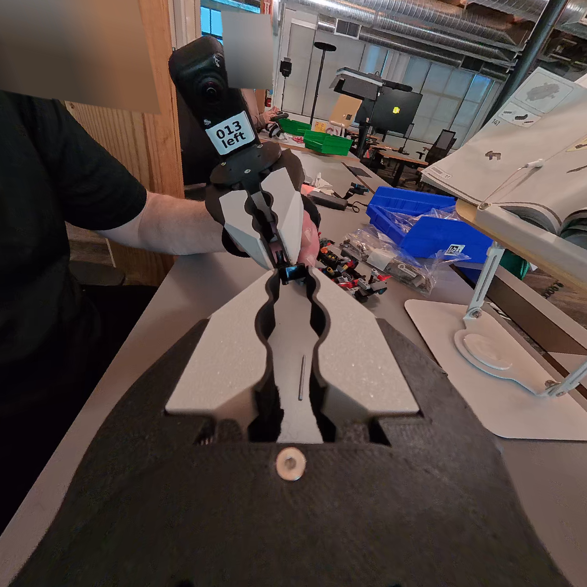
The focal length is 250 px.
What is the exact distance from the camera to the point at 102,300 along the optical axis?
47.0 cm

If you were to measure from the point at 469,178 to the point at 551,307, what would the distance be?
372 millimetres

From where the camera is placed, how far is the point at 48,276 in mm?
276

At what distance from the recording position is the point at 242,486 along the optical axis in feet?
0.152

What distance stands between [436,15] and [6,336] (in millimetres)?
7555

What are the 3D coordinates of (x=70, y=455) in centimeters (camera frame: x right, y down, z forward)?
(-16.9, 12.3, 18.6)

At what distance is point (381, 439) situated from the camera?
6.0 cm

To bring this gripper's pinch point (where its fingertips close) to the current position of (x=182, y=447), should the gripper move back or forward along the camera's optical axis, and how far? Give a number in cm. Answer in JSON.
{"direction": "back", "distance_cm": 9.7}

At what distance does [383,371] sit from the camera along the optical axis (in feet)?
0.241

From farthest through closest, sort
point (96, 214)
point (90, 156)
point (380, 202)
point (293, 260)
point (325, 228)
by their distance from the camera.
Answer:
1. point (380, 202)
2. point (325, 228)
3. point (96, 214)
4. point (90, 156)
5. point (293, 260)

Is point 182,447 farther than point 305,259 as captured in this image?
No

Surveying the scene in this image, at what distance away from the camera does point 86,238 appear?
1.667 m

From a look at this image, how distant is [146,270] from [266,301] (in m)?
0.803

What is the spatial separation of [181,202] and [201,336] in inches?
14.68

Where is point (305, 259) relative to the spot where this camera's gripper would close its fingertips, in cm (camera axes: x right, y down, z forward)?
(1.0, -1.5, 6.3)

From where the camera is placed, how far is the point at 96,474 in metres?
0.051

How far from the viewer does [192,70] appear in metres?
0.179

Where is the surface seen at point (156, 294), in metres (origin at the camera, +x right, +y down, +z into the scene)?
(-0.188, 0.002, 0.338)

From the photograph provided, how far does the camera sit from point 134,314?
1.482ft

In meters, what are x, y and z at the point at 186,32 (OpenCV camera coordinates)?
(-1.574, -3.850, 3.638)

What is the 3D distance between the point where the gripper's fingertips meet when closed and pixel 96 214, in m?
0.352

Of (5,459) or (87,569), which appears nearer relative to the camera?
(87,569)

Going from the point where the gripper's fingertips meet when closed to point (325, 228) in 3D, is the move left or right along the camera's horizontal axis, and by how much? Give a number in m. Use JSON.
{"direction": "right", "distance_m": 0.082}

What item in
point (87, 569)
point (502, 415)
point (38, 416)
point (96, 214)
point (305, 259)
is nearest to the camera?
point (87, 569)

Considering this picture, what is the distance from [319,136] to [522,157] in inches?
66.20

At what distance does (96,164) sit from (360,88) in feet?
6.025
